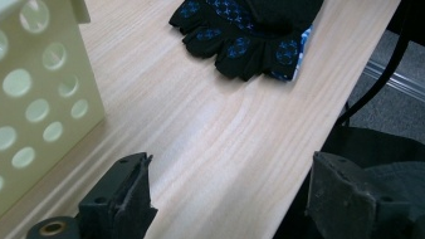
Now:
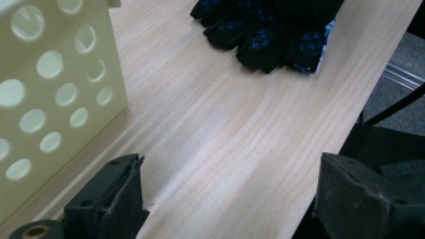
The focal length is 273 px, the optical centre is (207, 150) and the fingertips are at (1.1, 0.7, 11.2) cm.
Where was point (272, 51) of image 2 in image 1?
[249, 59]
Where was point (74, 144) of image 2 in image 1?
[50, 157]
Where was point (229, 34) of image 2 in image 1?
[207, 42]
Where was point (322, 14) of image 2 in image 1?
[298, 22]
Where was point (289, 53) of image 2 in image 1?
[266, 61]
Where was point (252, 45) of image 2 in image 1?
[229, 54]
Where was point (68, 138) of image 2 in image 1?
[43, 152]
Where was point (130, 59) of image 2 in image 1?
[108, 69]
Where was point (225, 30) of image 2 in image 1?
[203, 39]
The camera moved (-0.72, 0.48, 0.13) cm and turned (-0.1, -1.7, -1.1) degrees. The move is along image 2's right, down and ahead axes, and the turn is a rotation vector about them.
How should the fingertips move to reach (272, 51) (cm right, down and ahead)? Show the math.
Same point in image 1: (249, 59)
Lens distortion: small
With the camera's turn undone = (249, 59) rotated by (0.1, 1.7, 1.1) degrees = (259, 59)
Disparity in x = 259 - 272 = -13 px
Pixels from centre = 259 - 207 = 52 px
Depth = (focal length * move right - pixels from centre * move ahead) / disparity = (273 * (-0.72) - 52 * 0.13) / (-13) = (-196.56 - 6.76) / (-13) = -203.32 / (-13) = 15.6 cm
Right of the camera = (x - centre x) * depth / focal length = (272 - 207) * 15.6 / 273 = 3.7 cm
Down from the camera = (y - centre y) * depth / focal length = (51 - 150) * 15.6 / 273 = -5.7 cm
From the fingertips = (right, down, depth) - fingertips = (3.7, -5.7, 15.6) - (1.1, 0.7, 11.2) = (2.6, -6.4, 4.4) cm
Between the fingers? no
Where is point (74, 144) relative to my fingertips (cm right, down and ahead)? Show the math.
Same point in image 1: (50, 157)
Lens distortion: small, but the point shifts too little to triangulate reliably
Depth by eye ~ 12.4 cm
Right of the camera = (x - centre x) * depth / focal length = (74 - 207) * 12.4 / 273 = -6.0 cm
Down from the camera = (y - centre y) * depth / focal length = (144 - 150) * 12.4 / 273 = -0.3 cm
From the fingertips = (right, down, depth) - fingertips = (-6.0, -0.3, 12.4) - (1.1, 0.7, 11.2) = (-7.1, -1.0, 1.2) cm
Between the fingers? no
